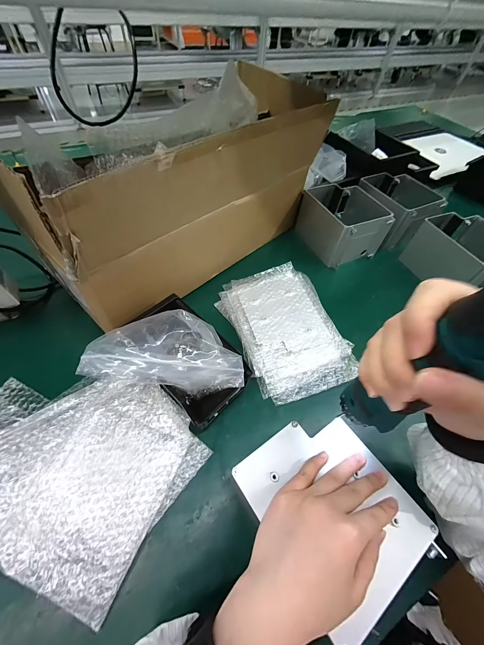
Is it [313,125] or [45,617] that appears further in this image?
[313,125]

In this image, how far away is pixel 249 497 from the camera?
9.21 inches

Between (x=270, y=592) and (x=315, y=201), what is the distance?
58.5cm

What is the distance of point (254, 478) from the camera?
0.243 metres

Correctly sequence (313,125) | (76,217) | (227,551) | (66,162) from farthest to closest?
(313,125), (66,162), (227,551), (76,217)

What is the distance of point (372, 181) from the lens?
661mm

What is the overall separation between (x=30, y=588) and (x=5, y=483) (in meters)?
0.111

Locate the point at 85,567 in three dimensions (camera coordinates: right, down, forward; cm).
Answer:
(-16.3, 25.5, 26.7)

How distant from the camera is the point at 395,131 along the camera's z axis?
1175 mm

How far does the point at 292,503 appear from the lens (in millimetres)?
212

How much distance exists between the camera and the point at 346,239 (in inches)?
20.27

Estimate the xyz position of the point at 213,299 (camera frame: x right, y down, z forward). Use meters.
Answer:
(-0.055, -0.044, 0.495)

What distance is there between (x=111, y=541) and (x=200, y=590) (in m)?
0.109

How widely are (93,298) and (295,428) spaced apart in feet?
0.974

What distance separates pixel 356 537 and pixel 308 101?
630 mm

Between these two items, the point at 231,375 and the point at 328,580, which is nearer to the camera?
the point at 328,580

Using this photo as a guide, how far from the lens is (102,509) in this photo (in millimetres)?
293

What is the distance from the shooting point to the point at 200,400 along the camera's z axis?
37.9cm

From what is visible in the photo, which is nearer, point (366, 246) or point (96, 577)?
point (96, 577)

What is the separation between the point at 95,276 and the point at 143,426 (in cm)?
20.3

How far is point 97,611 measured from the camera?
250 mm

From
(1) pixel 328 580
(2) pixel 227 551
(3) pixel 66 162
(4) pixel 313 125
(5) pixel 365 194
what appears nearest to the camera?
(1) pixel 328 580

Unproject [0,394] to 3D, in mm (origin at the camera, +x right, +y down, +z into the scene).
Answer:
(-338, 101, 363)
